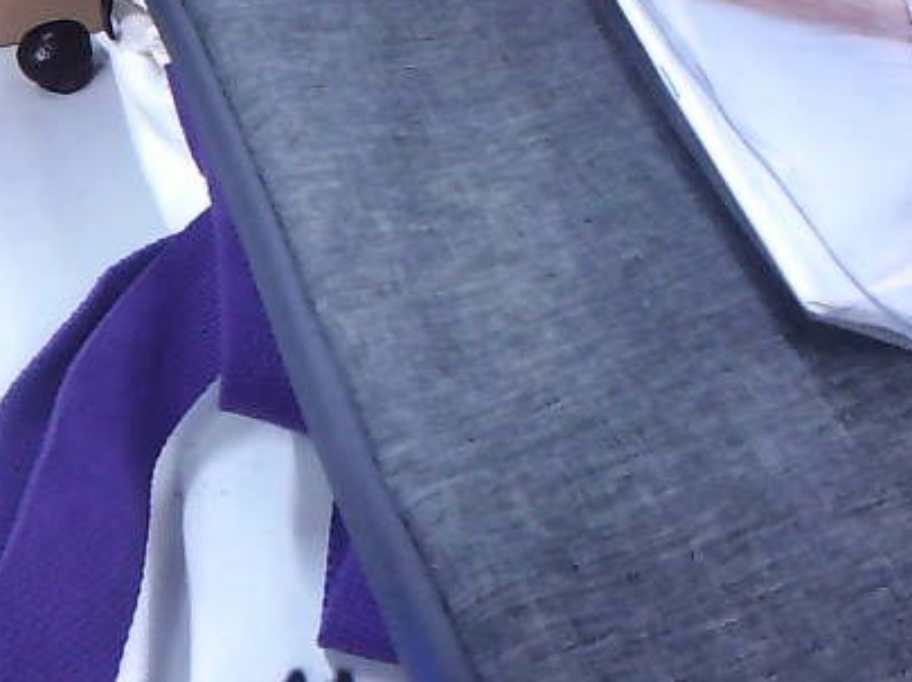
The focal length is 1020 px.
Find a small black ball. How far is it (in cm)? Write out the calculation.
Location: (52, 52)
Edges: (55, 21), (55, 91)
Size in pixels = 91 - 21 = 70 px
Physical size ≈ 2.8 cm
Depth = focal length × physical size / size in pixels = 1020 × 2.8 / 70 = 40.8 cm
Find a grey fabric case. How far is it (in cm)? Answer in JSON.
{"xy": [723, 570], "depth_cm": 14.4}
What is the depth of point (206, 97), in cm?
24.4
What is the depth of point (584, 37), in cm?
24.7
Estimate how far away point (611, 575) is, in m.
0.14
